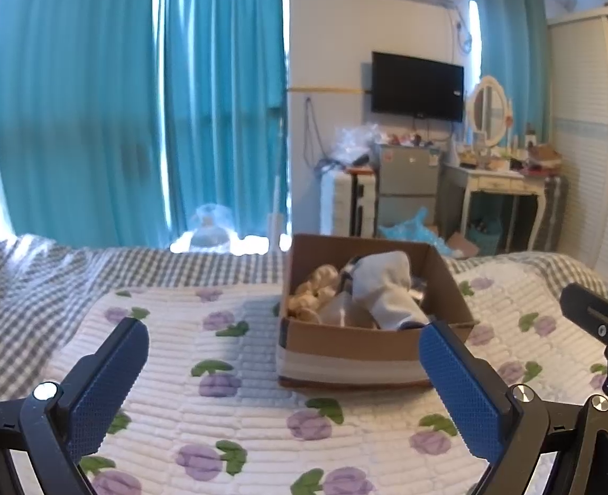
Are the camera and the brown cardboard box at (353, 342) separated by more than 0.7 metres? Answer yes or no. -> no
Is the camera closer to the spot at pixel (84, 236) than to the spot at pixel (504, 235)? Answer yes or no. -> yes
How much farther into the scene does the spot at pixel (206, 192) lie than the spot at pixel (451, 322)? -> 1.9 metres
Compare the depth of the spot at pixel (132, 186) and the spot at pixel (104, 451); which is closer to the camera? -> the spot at pixel (104, 451)
From where this photo was taken, how far away is the spot at pixel (456, 84)? -> 2.0 metres
